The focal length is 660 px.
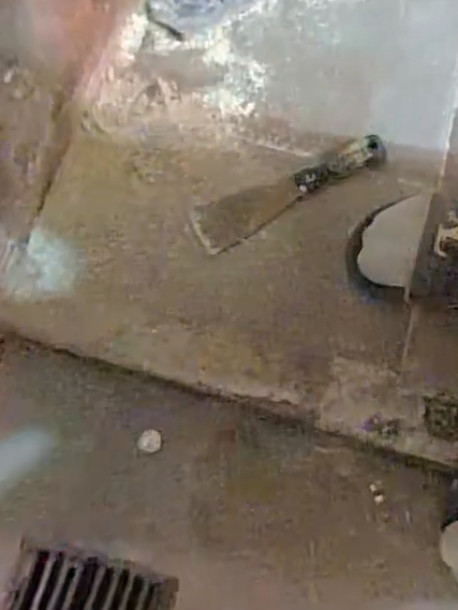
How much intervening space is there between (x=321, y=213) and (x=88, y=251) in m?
0.221

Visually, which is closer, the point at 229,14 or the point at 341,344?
the point at 341,344

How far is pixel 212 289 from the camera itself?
610 mm

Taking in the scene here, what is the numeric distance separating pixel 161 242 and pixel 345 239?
0.174 m

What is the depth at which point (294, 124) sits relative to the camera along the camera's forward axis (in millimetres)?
660

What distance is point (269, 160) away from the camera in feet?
2.129

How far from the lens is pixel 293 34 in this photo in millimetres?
697

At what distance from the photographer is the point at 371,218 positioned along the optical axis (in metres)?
0.598

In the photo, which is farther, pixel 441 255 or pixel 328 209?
pixel 328 209

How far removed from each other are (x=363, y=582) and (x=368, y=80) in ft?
1.598

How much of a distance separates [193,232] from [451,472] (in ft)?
1.036

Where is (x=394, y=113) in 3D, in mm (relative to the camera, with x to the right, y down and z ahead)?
(172, -200, 655)

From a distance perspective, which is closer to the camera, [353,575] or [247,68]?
[353,575]

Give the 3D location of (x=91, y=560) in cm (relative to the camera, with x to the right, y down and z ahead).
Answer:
(-11.8, 22.1, 63.5)

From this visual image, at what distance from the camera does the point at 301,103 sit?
0.667 meters

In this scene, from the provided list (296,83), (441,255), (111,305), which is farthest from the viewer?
(296,83)

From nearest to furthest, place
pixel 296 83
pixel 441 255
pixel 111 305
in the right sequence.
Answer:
1. pixel 441 255
2. pixel 111 305
3. pixel 296 83

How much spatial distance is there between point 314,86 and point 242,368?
0.311 m

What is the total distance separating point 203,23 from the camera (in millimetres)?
696

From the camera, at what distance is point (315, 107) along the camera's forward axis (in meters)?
0.665

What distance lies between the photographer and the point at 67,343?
1.967 ft

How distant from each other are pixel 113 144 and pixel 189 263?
15.1 cm

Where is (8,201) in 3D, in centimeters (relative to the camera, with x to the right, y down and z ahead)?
(-18.6, -9.0, 57.4)
